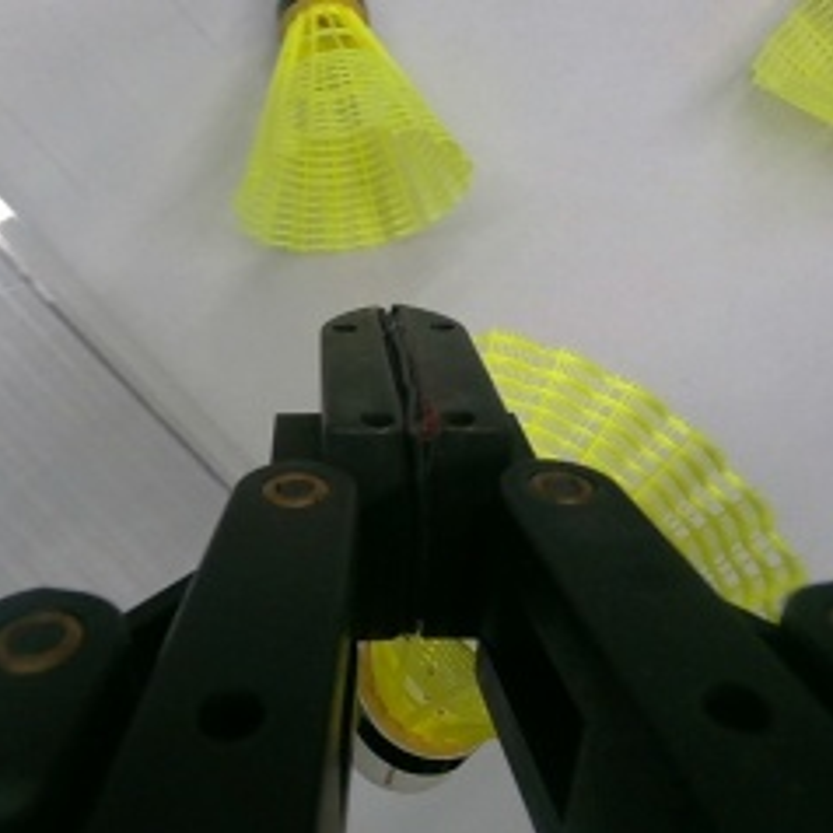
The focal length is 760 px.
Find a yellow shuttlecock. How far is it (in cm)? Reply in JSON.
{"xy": [358, 166], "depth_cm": 23.2}
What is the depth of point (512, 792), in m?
0.25
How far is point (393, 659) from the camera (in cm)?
10.8
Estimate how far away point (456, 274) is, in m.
0.24
